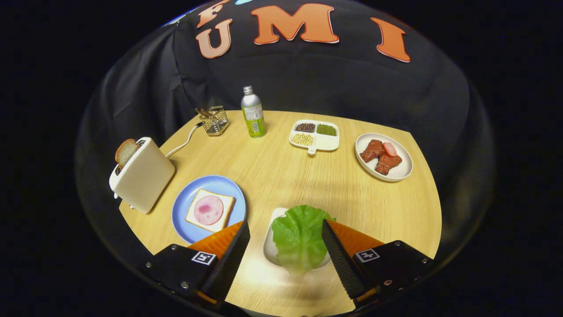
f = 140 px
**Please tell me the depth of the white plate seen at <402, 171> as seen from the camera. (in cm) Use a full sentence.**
Along the camera's viewing axis, the white plate seen at <402, 171> is 31.7 cm out.

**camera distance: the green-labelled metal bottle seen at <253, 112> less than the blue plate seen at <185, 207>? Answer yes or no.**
No

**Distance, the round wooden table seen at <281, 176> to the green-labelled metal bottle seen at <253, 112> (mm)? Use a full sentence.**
Measured in 3D, the distance from the round wooden table seen at <281, 176> to the green-labelled metal bottle seen at <253, 112> is 235 mm.

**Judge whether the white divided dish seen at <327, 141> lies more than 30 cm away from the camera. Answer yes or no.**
Yes

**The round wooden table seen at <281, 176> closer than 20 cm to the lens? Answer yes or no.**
No

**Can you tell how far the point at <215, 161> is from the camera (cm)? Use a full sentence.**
The point at <215, 161> lies at roughly 42.7 cm from the camera.

